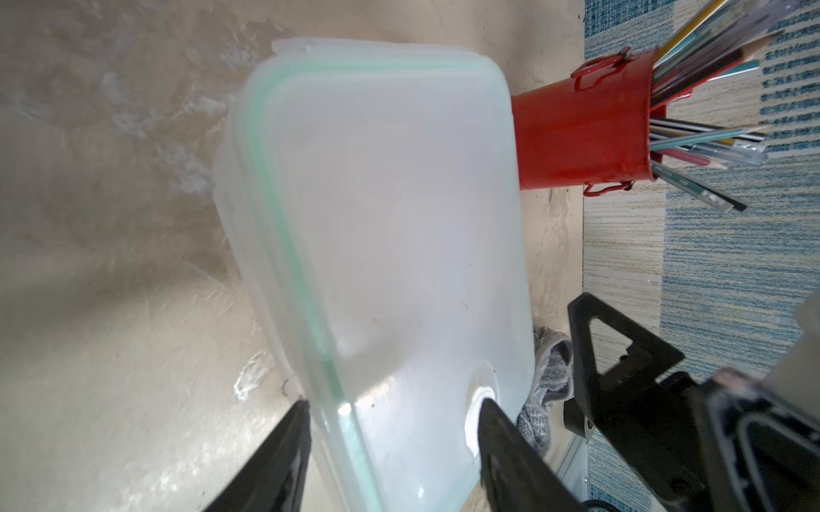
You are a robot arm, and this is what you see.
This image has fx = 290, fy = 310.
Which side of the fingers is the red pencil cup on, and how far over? right by 150 mm
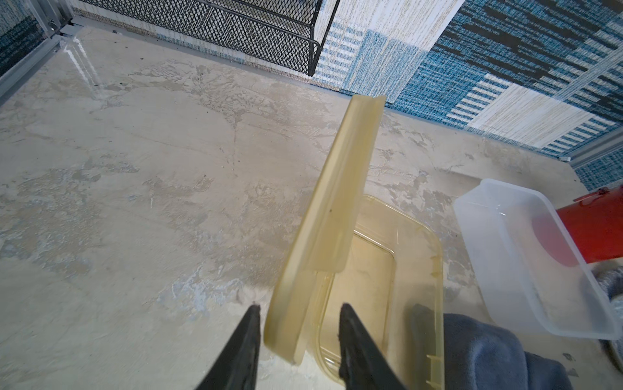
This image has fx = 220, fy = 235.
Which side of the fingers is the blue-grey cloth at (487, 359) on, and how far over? right by 170 mm
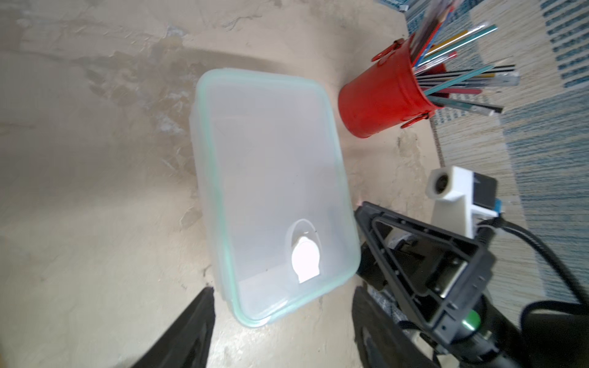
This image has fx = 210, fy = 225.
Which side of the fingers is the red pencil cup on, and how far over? right by 134 mm
